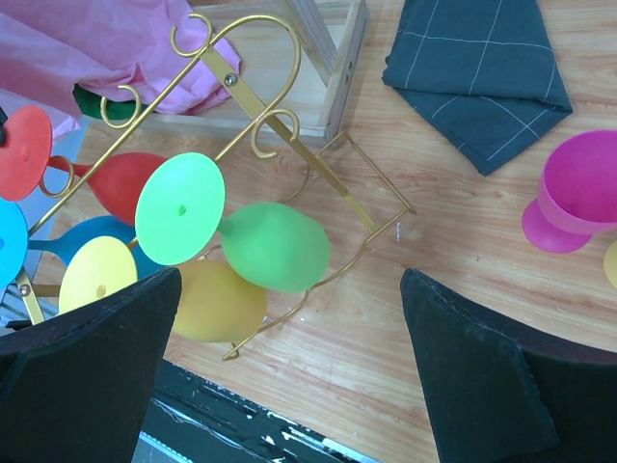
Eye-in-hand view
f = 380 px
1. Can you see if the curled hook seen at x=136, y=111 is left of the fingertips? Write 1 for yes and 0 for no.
1
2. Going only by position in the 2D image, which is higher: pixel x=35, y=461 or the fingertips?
the fingertips
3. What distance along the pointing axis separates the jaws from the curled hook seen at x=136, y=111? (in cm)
16.3
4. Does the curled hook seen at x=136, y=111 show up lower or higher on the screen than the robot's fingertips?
higher
